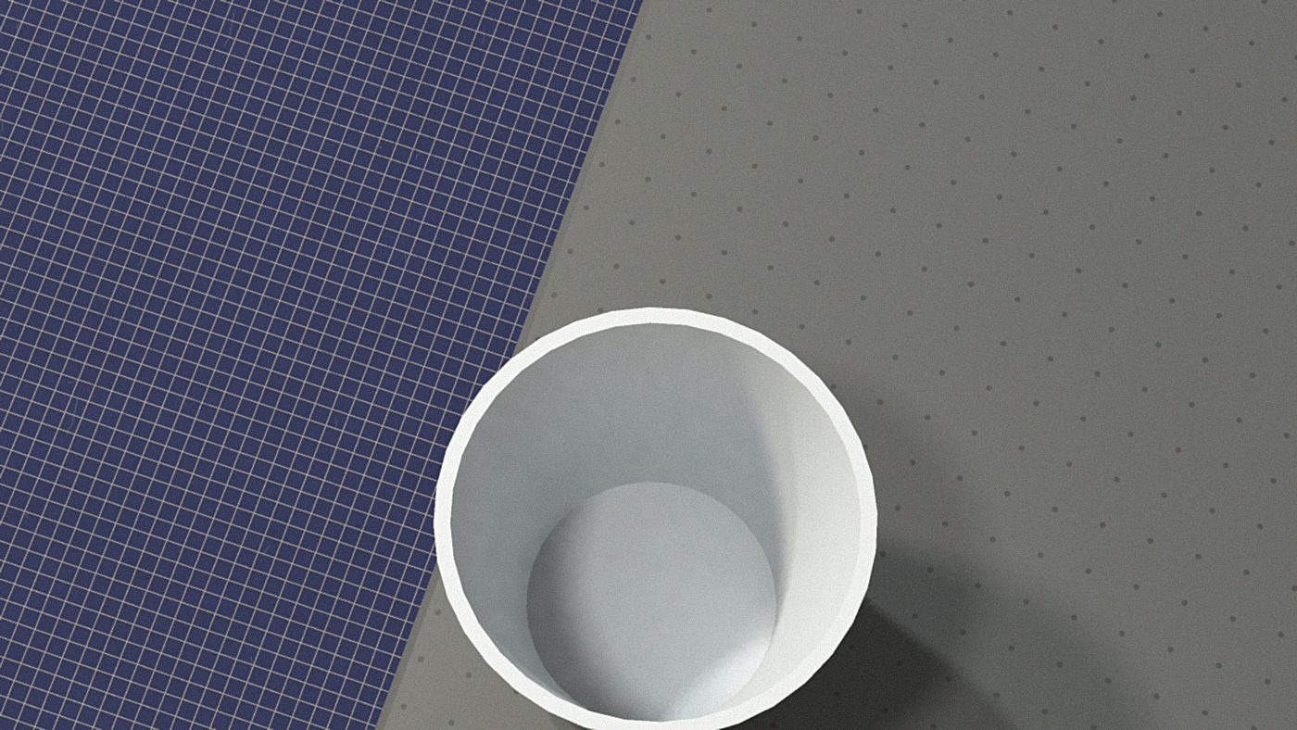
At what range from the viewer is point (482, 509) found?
63.7 centimetres

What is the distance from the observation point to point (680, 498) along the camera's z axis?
0.688 metres

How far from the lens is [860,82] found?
72.0 cm

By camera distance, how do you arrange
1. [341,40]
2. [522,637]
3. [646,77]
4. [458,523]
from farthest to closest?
[341,40] → [646,77] → [522,637] → [458,523]

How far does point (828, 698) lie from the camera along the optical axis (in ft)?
2.233

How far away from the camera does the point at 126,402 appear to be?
1.525m

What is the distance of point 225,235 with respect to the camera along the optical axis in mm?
1549

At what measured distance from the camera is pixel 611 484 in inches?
27.04

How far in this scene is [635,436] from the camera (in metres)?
0.669

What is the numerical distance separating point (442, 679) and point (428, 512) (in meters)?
0.833

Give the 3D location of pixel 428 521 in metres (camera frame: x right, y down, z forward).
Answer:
(-0.101, 0.072, 1.511)

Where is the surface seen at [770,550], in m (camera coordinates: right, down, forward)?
(0.025, 0.038, 0.681)

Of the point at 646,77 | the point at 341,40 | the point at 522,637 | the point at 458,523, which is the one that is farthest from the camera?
the point at 341,40

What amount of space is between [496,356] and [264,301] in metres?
0.112

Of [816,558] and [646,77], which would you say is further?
[646,77]

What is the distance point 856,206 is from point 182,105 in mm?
901

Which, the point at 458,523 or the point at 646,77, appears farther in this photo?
the point at 646,77

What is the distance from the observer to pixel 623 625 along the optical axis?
0.680 metres

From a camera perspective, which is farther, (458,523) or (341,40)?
(341,40)

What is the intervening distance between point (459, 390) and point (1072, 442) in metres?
0.850

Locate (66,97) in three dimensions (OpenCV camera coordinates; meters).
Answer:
(-0.278, -0.127, 1.568)

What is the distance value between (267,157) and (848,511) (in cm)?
97.2

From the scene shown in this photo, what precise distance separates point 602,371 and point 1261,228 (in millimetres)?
162
